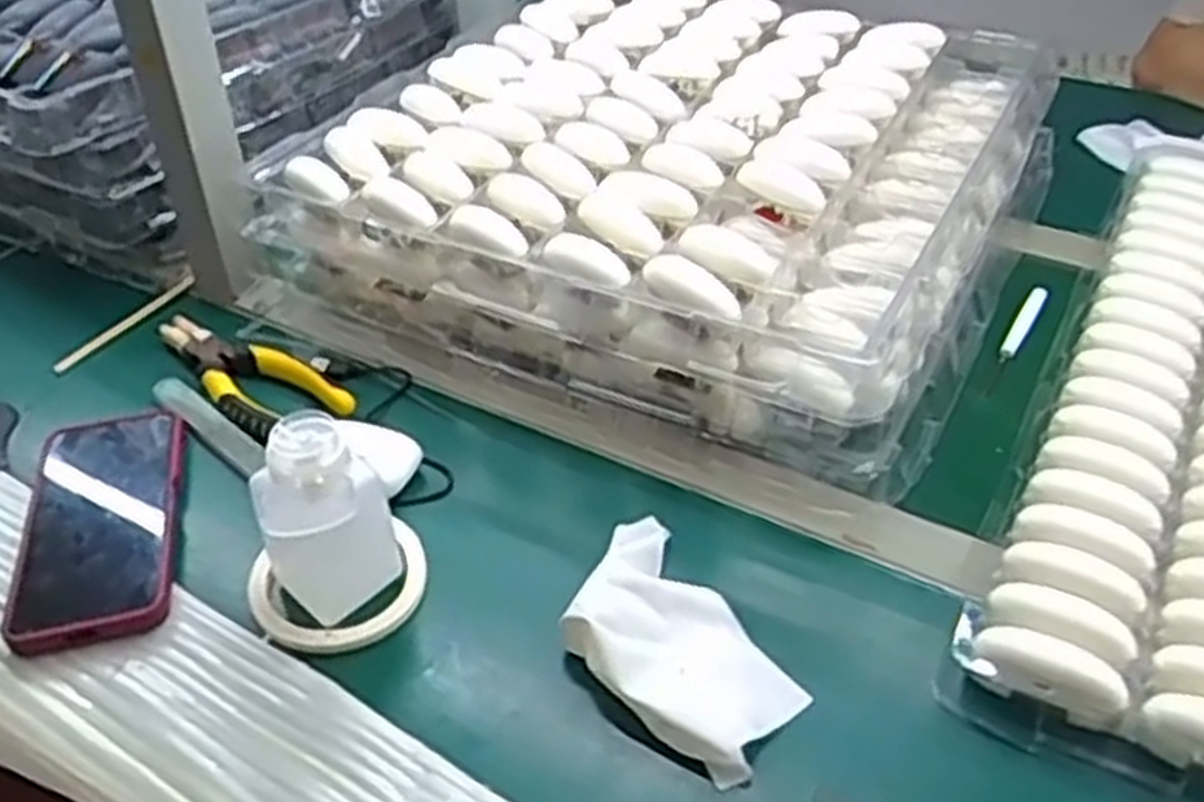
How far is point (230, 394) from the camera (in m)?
0.717
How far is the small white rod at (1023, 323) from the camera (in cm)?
76.9
